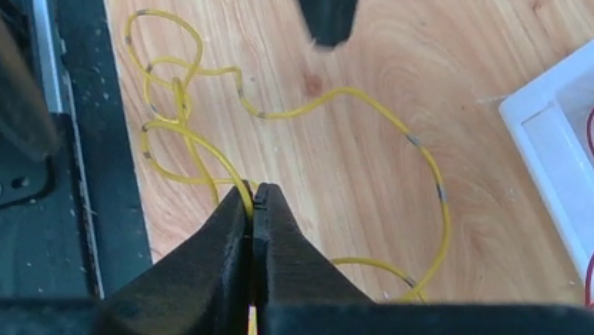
Estimate the camera's range to pixel (323,267). Reply in plain English.
Judging by eye, pixel (323,267) is 93 mm from the camera.
Looking at this photo, what's the depth of pixel (399,120)? Reply in plain English.
Judging by eye, pixel (399,120) is 352 mm from the camera.
If you measured from the camera, how much farther would pixel (300,79) be than pixel (509,121)? Reply in plain English.
The depth of pixel (300,79) exceeds that of pixel (509,121) by 55 mm.
Please tell me the depth of pixel (556,292) as seen from the camera. Reply in plain English.
Looking through the camera, pixel (556,292) is about 317 mm away.
